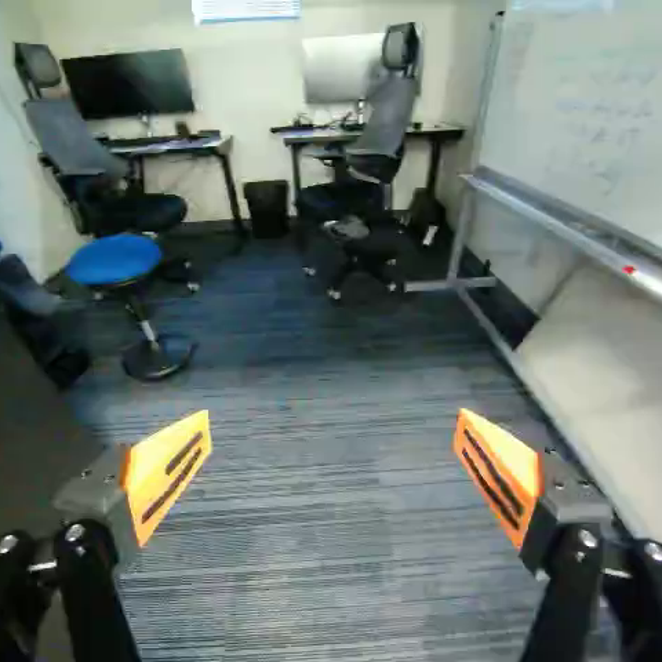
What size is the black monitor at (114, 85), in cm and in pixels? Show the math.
Physical span ≈ 79.7 cm
Edge pixels: (72, 89), (188, 80)
Span in the image = √((188 - 72)² + (89 - 80)²) = 116 px
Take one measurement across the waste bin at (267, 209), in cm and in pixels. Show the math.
Physical span ≈ 31.5 cm
Edge pixels: (250, 209), (287, 209)
Span in the image = 287 - 250 = 37 px
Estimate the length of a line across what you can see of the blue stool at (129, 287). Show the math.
Physical span ≈ 61.6 cm
Edge pixels: (99, 238), (180, 370)
Span in the image = √((180 - 99)² + (370 - 238)²) = 155 px
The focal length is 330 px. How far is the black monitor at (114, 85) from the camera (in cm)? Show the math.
Depth = focal length × physical span / span in the image = 330 × 79.7 / 116 = 226.7 cm
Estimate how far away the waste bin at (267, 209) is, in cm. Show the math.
Depth = focal length × physical span / span in the image = 330 × 31.5 / 37 = 280.9 cm
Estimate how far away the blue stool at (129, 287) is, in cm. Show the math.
Depth = focal length × physical span / span in the image = 330 × 61.6 / 155 = 131.1 cm
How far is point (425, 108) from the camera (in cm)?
262.4
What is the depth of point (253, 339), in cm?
173.5
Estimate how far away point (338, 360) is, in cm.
157.6
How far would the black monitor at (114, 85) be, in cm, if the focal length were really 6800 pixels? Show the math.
Depth = focal length × physical span / span in the image = 6800 × 79.7 / 116 = 4672.1 cm
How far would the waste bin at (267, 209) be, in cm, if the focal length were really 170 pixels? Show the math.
Depth = focal length × physical span / span in the image = 170 × 31.5 / 37 = 144.7 cm
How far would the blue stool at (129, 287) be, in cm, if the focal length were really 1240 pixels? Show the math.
Depth = focal length × physical span / span in the image = 1240 × 61.6 / 155 = 492.8 cm
